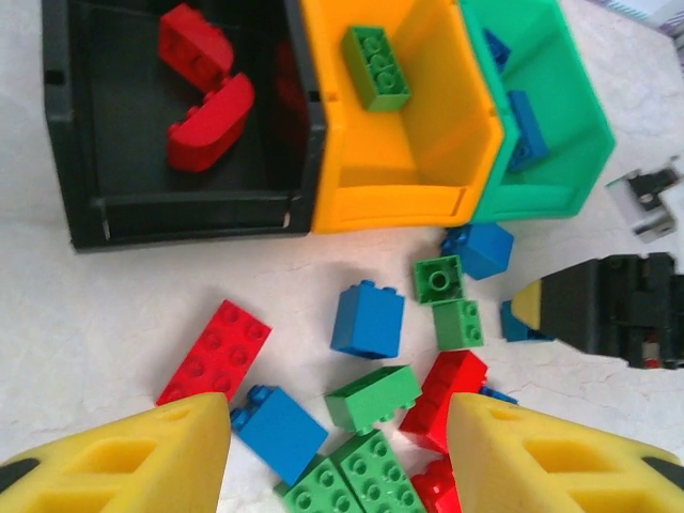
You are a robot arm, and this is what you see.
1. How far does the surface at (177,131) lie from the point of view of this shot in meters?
0.22
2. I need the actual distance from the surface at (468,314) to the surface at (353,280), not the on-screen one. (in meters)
0.08
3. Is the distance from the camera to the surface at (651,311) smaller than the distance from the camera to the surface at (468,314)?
yes
